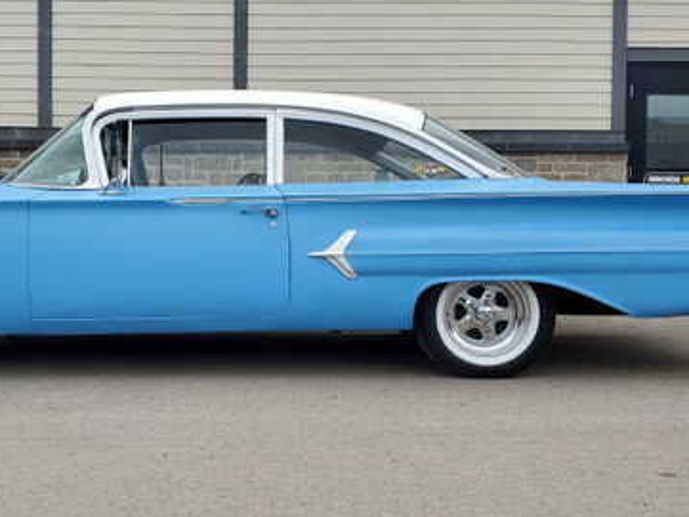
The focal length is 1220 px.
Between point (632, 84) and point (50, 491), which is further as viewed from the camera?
point (632, 84)

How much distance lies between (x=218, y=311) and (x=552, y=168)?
6956mm

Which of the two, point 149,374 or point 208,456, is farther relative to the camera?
point 149,374

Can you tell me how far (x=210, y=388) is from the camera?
19.6 ft

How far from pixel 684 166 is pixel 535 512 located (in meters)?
9.31

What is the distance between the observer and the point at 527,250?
616 cm

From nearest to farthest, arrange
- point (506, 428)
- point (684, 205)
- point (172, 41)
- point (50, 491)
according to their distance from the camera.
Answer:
point (50, 491) → point (506, 428) → point (684, 205) → point (172, 41)

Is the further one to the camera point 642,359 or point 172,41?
point 172,41

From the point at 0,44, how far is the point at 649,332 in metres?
7.15

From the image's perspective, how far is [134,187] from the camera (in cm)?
622

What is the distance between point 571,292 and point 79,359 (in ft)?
8.92

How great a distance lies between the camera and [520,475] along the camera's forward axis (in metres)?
4.38

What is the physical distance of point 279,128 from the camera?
6383 mm

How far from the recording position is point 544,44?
12387 mm

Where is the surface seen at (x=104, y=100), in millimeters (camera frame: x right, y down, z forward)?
(-1275, -841, 6441)

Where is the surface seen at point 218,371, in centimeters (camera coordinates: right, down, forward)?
(-67, 60, 648)

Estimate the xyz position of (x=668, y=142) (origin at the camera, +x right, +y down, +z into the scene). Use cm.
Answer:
(327, -118, 1258)

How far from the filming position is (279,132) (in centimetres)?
637

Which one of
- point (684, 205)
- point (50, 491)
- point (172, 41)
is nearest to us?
point (50, 491)

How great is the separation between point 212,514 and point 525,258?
2.78 metres

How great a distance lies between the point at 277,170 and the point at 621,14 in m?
7.12

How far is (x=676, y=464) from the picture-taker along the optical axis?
180 inches

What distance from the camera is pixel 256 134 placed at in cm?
640
